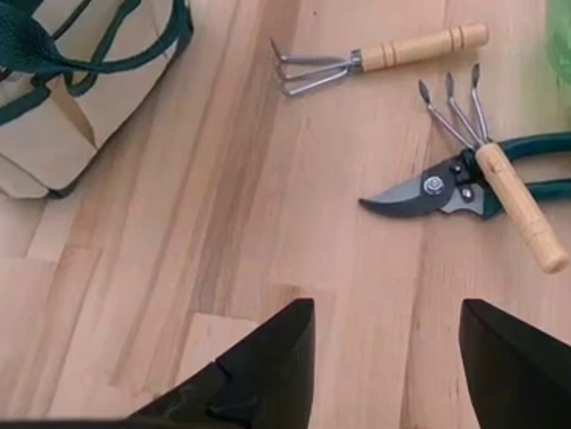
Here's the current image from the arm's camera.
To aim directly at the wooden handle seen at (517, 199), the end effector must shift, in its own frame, down.
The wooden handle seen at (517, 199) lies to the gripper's right.
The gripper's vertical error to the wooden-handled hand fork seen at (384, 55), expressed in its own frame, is 2.1 inches up.
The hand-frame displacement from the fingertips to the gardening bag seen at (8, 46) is 6.1 inches to the left, 2.3 inches up and 5.3 inches forward.
